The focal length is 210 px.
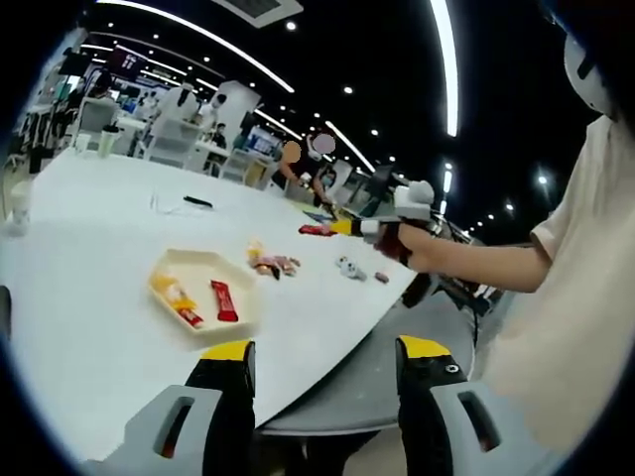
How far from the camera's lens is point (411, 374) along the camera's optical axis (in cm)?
6.7

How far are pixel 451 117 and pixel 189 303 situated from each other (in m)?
2.843

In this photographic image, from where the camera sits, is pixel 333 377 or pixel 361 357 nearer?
pixel 333 377

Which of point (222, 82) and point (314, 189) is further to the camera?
point (222, 82)

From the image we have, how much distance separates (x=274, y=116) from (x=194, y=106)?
3762mm

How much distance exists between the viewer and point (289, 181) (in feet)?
5.768

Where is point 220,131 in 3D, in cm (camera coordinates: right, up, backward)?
(-229.7, 256.2, -394.5)

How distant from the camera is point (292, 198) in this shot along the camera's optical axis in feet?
5.976

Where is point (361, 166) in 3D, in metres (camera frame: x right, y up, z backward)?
(1.100, 2.073, -5.341)

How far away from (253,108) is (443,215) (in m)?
5.995

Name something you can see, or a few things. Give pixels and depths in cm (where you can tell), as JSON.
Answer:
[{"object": "white worktop", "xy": [88, 223]}, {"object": "pale tray", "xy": [201, 260], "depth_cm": 38.8}]

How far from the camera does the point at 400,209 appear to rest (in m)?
0.348

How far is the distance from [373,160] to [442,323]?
5.466 m

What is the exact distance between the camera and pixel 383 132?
4.119m

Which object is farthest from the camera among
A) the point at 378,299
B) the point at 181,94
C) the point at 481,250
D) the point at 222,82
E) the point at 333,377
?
the point at 222,82

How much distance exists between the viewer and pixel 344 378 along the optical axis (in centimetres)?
34.1

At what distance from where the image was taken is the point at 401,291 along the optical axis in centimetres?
102.0

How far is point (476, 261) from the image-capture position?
0.889 ft
